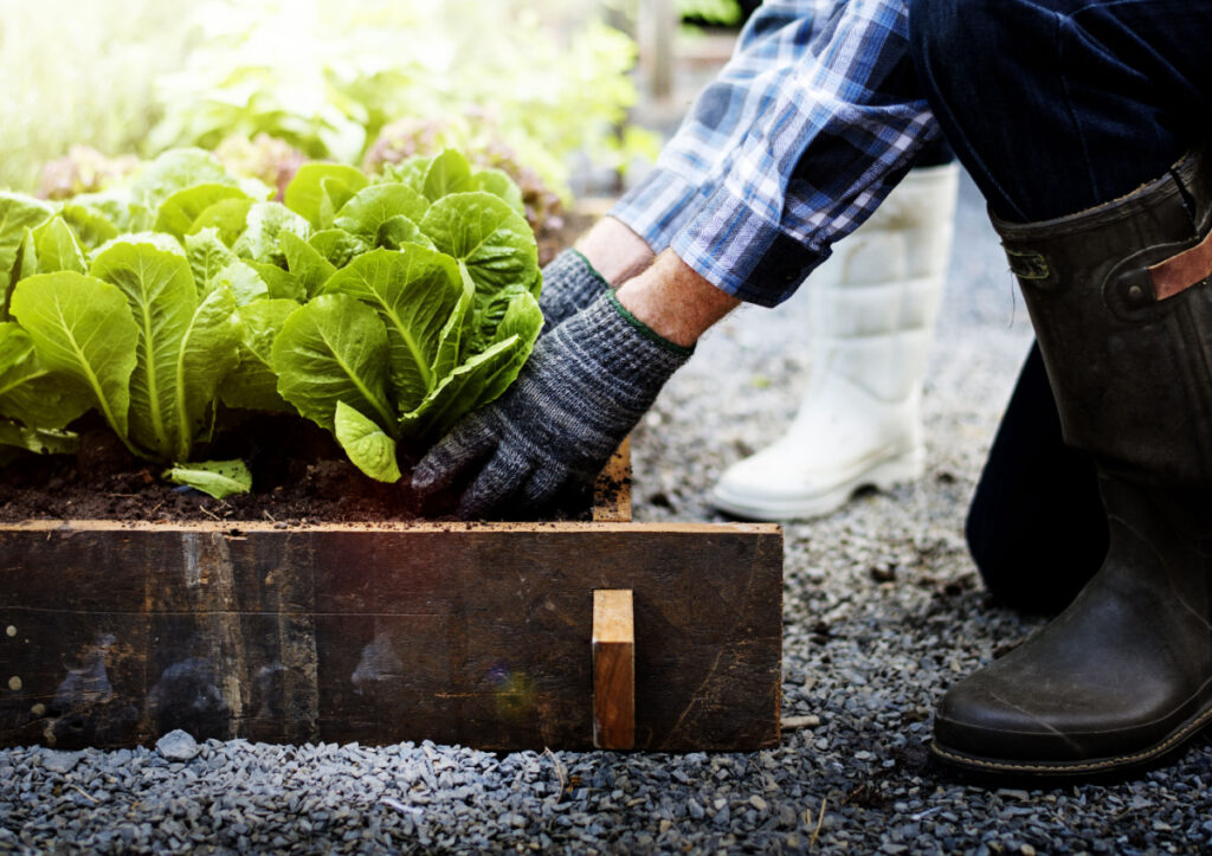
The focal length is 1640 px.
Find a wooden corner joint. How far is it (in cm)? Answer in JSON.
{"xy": [613, 669], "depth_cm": 104.5}
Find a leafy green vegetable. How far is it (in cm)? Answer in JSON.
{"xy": [169, 342], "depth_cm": 116.9}
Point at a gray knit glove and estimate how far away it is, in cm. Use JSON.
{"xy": [555, 414], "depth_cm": 114.6}
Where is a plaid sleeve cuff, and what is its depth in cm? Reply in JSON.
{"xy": [745, 251], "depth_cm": 112.5}
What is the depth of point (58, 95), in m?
1.92
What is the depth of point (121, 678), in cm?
110.6
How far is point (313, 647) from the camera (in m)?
1.10
